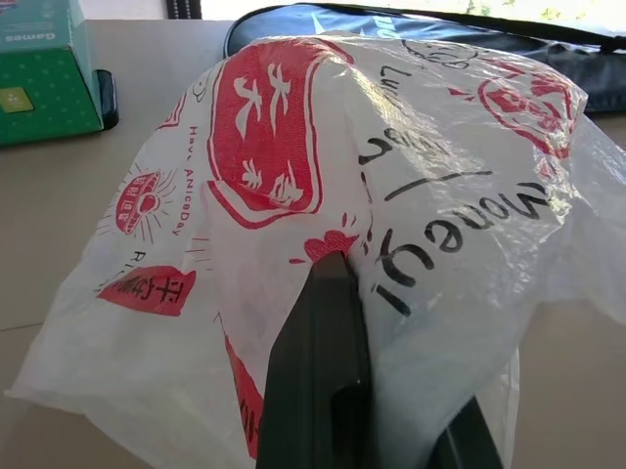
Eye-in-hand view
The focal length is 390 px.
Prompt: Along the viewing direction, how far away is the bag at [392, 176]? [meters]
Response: 0.079

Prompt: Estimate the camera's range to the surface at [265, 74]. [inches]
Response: 5.4

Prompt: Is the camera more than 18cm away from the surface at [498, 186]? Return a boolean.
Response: False

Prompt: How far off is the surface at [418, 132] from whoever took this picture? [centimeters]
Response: 9.2

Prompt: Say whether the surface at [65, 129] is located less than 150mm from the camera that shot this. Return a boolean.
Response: False

